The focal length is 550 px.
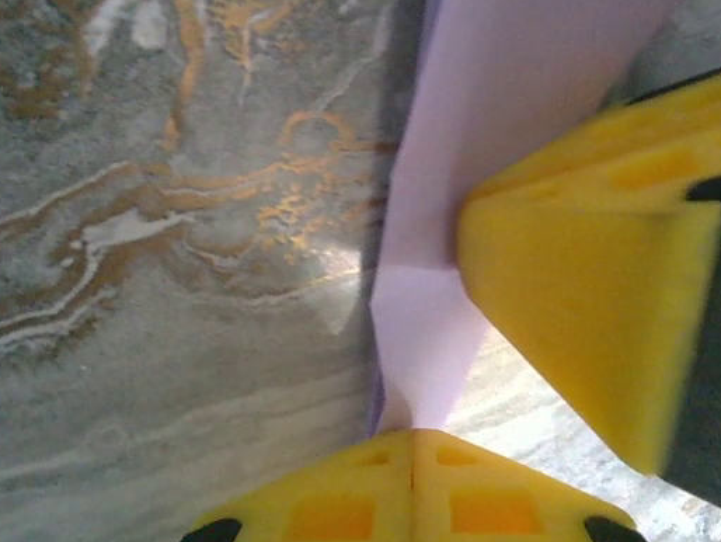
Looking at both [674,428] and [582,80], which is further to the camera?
[582,80]

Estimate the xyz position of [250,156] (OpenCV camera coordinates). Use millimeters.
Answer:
(-13, -14, 67)

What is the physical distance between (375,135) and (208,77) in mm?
23

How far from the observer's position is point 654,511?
0.182 metres

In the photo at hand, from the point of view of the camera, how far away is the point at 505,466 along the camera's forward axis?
0.074 metres

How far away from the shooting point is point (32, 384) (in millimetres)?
65

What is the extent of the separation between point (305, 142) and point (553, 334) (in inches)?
1.59

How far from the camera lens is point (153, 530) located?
0.081 metres

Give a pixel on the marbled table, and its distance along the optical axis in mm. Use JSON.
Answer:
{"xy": [156, 198], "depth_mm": 64}

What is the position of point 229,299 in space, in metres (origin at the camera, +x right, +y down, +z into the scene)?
(-0.017, 0.004, 0.073)

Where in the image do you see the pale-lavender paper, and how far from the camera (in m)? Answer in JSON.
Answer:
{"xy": [507, 86], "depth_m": 0.080}

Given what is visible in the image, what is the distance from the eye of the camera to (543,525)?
6.1 cm

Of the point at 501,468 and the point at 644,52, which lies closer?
the point at 501,468

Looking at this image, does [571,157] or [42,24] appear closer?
[42,24]

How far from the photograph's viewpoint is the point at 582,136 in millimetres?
85

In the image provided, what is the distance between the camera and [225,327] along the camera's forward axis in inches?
2.93

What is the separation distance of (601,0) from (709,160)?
0.039m

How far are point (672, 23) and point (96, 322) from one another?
107mm

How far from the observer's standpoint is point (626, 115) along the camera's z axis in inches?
3.37
